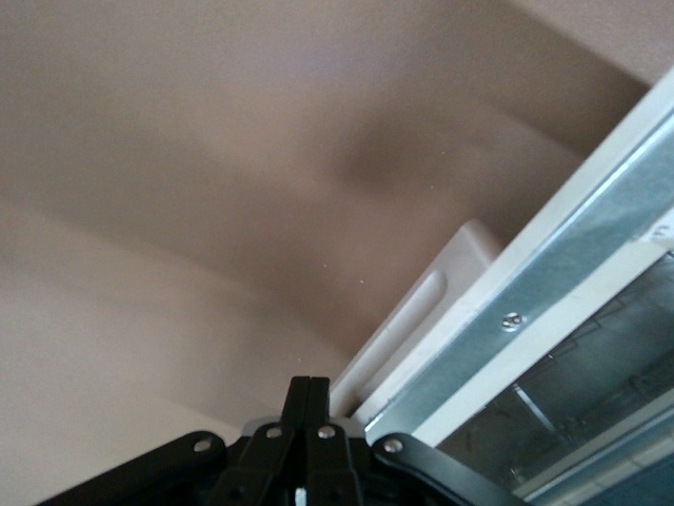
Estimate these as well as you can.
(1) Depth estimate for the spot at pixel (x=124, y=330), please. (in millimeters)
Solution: Approximately 257 mm.
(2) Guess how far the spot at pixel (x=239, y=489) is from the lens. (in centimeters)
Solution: Depth: 7.8 cm.
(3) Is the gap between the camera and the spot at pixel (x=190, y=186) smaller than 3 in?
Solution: no
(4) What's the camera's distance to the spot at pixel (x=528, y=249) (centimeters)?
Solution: Depth: 10.9 cm.
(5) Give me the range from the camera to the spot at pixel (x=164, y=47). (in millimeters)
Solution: Roughly 171 mm.
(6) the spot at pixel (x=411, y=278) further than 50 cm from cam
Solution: no
